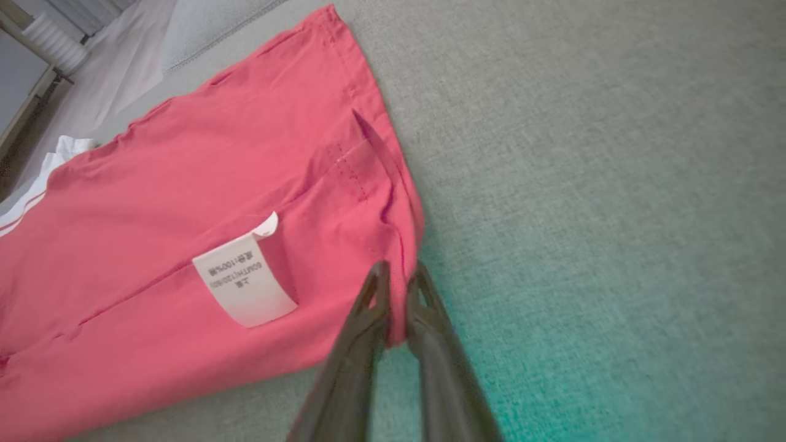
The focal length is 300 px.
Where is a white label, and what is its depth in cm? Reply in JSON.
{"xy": [233, 269], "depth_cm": 11.1}
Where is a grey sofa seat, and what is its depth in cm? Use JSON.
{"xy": [587, 111], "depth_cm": 12.8}
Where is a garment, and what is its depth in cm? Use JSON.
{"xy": [124, 342], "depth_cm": 14.9}
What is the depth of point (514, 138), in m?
0.13
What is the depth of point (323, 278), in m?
0.12
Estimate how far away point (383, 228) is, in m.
0.12
